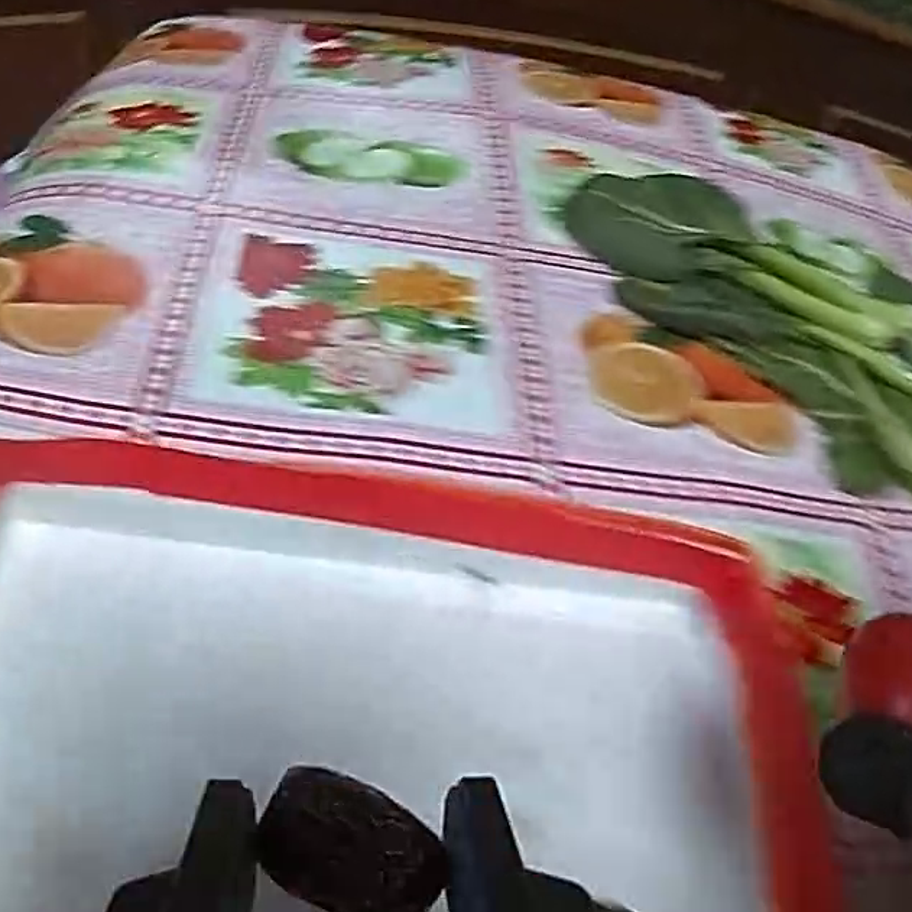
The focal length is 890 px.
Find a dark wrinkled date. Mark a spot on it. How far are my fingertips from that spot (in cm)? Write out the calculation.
Where the fingertips would meet: pixel (343, 806), depth ≈ 13.1 cm
Dark wrinkled date: pixel (344, 847), depth ≈ 11.2 cm
Forward = object depth - fingertip depth = 11.2 - 13.1 = -1.9 cm
Right of the fingertips ≈ 0.0 cm
Down from the fingertips ≈ 0.1 cm
Straight-line distance = √(forward² + right² + down²) = √((-1.9)² + 0.0² + 0.1²) = 1.9 cm
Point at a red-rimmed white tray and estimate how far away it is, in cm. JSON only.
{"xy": [127, 626], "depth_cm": 21.1}
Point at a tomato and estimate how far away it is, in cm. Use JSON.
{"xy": [906, 665], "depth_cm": 13.7}
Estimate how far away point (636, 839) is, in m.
0.193
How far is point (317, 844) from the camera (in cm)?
11.3
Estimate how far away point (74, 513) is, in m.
0.221
